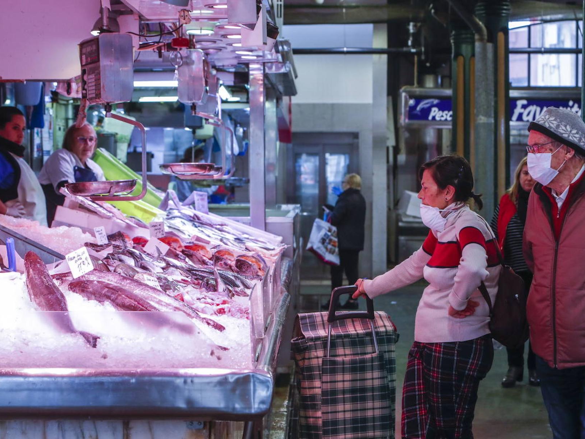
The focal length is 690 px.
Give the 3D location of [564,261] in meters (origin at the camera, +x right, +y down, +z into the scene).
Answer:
(1.06, 0.17, 2.68)

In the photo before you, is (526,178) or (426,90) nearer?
(526,178)

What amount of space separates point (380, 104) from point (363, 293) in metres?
9.57

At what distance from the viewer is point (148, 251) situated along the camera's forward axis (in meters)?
3.38

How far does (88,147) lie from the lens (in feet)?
17.5

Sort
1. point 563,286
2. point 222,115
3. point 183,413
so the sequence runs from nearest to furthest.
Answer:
point 183,413 < point 563,286 < point 222,115

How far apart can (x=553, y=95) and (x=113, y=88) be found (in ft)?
33.6

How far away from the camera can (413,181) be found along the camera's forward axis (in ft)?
46.9

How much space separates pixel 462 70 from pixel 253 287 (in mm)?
8613

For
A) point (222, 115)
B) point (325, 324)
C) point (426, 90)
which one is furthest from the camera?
point (426, 90)

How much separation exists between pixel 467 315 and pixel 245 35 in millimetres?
1802

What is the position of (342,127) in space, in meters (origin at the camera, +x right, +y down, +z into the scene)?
(0.92, -1.69, 12.77)

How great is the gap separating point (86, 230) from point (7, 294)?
1.67 m

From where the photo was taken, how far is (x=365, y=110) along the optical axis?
41.7ft

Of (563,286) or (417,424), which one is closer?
(563,286)

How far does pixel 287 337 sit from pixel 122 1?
9.94ft

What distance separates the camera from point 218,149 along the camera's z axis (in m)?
10.4

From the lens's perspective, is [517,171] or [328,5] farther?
[328,5]

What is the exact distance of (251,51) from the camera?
471 cm

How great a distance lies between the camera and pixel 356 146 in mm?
12845

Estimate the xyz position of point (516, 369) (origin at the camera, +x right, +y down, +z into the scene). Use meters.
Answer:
(1.77, 1.18, 5.43)

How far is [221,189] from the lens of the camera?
1148cm

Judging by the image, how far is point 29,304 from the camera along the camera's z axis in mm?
2194
